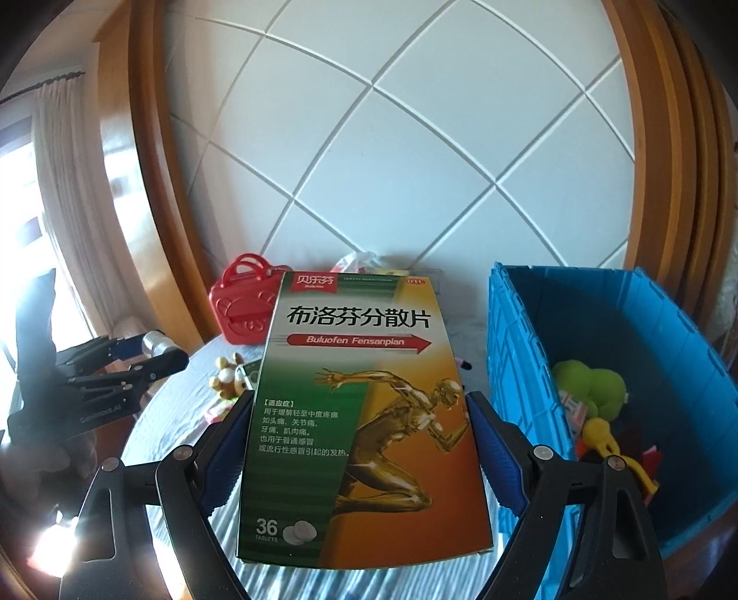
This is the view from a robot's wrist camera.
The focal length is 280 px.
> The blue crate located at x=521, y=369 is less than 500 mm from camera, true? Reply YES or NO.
YES.
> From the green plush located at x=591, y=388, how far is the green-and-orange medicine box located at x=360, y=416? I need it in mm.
About 625 mm.
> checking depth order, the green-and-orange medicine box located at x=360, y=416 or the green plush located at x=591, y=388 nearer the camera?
The green-and-orange medicine box.
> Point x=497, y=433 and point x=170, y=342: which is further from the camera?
Point x=170, y=342.
